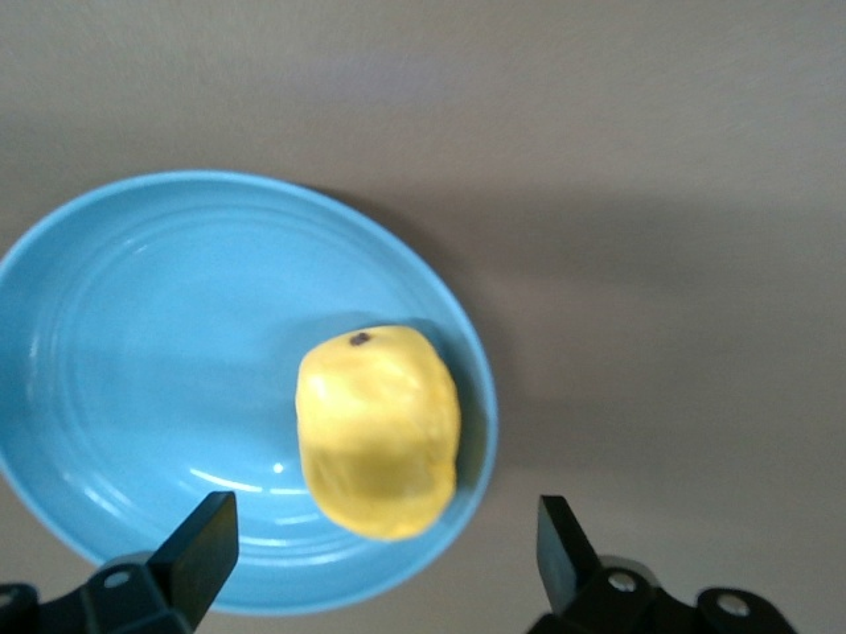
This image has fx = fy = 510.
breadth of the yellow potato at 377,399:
2.2 in
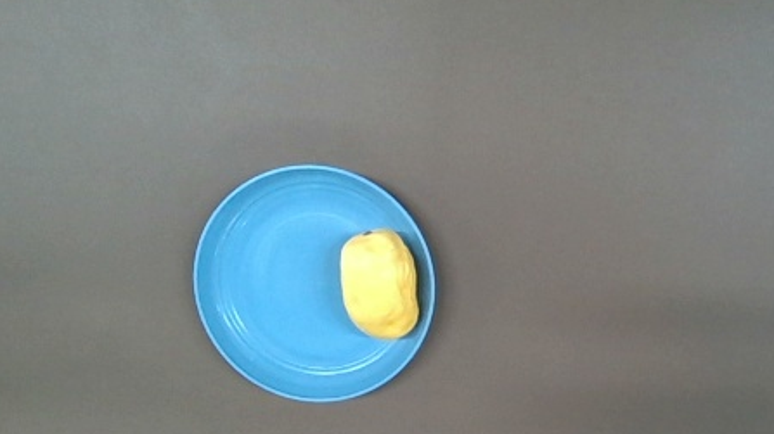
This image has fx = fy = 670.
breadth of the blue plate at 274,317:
7.8 in
